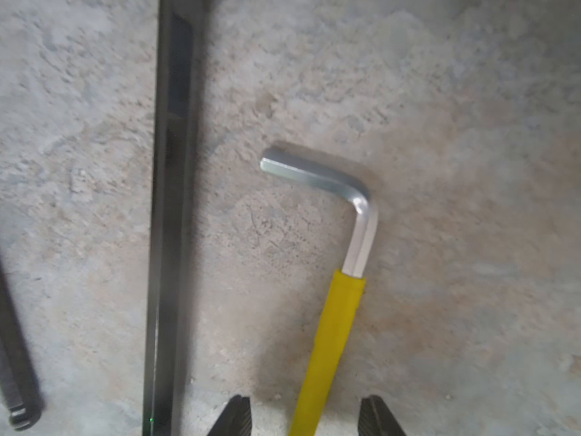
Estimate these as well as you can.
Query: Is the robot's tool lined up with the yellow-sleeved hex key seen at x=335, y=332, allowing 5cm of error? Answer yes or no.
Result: yes
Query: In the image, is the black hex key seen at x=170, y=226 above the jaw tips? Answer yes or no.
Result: yes
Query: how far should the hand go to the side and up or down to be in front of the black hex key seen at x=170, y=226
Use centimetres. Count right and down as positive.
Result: (-4.1, -4.7)
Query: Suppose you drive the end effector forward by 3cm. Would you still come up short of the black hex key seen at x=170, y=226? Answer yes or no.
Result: no
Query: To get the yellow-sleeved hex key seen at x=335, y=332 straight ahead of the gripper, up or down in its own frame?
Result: up
